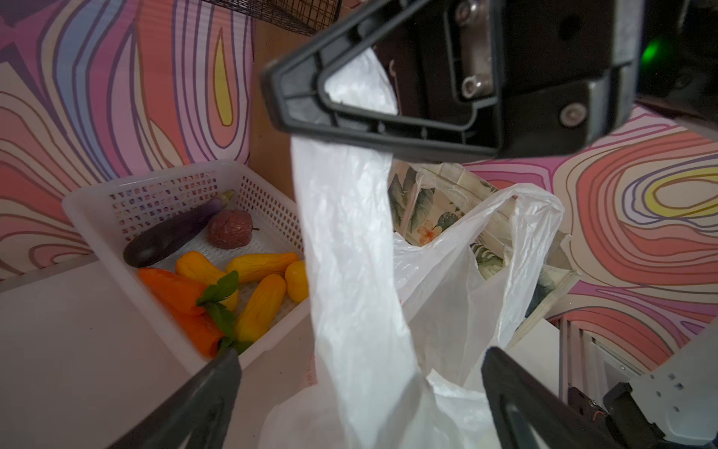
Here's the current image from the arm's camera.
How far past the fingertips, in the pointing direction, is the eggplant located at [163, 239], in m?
0.294
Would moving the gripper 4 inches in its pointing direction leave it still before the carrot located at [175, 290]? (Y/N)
Y
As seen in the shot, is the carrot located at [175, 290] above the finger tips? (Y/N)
Y
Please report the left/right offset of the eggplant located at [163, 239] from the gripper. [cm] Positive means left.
31.7
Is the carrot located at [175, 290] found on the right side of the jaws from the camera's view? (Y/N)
N
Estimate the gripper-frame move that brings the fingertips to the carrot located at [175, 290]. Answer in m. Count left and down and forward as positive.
0.245, 0.141, 0.203
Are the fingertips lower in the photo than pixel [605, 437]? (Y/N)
N
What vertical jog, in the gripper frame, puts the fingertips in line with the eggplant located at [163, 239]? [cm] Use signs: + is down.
11.9
